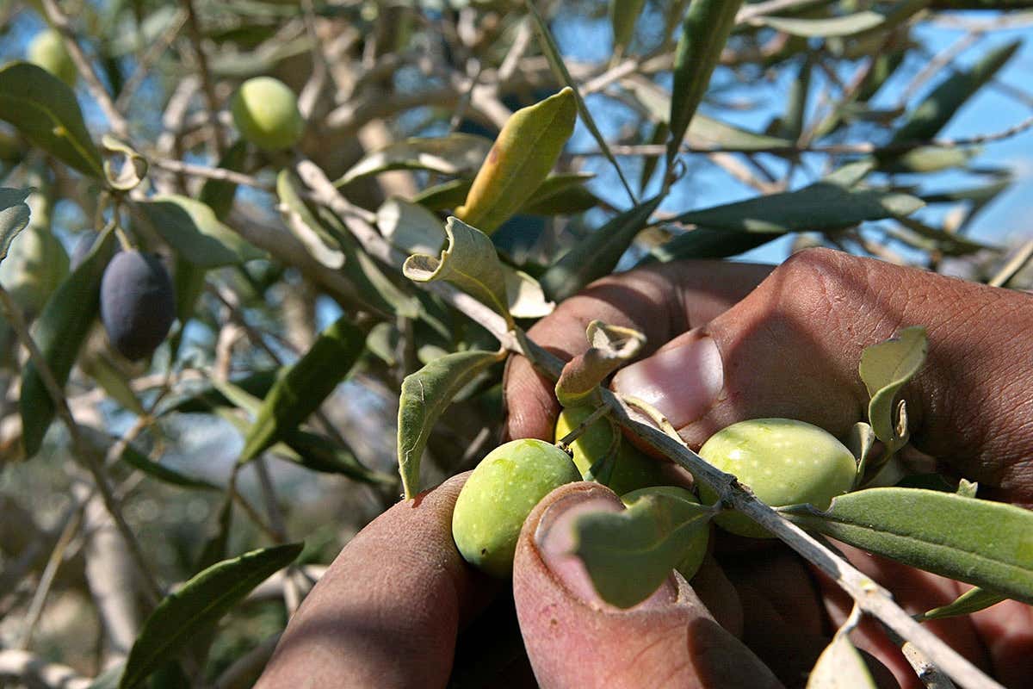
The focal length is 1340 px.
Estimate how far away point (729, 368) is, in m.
0.227
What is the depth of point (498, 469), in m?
0.208
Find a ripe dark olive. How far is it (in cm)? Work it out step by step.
Position in the image: (136, 303)
Opposite edges: (135, 251), (138, 358)
Span in the image = sqrt((138 - 135)**2 + (358 - 251)**2) = 107 px
Physical span ~ 2.1 cm
Depth = focal length * physical span / span in the image = 1340 * 2.1 / 107 = 26.3 cm
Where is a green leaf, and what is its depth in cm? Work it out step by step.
Position in the image: (805, 211)
Opposite edges: (677, 219), (923, 202)
Span in the image = sqrt((923 - 677)**2 + (219 - 202)**2) = 247 px
Physical span ~ 5.0 cm
Depth = focal length * physical span / span in the image = 1340 * 5.0 / 247 = 27.1 cm
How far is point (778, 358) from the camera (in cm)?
22.5
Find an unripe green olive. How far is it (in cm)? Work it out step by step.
Position in the image: (778, 466)
Opposite edges: (699, 487), (856, 464)
Span in the image = sqrt((856 - 699)**2 + (487 - 464)**2) = 159 px
Physical span ~ 2.5 cm
Depth = focal length * physical span / span in the image = 1340 * 2.5 / 159 = 21.1 cm
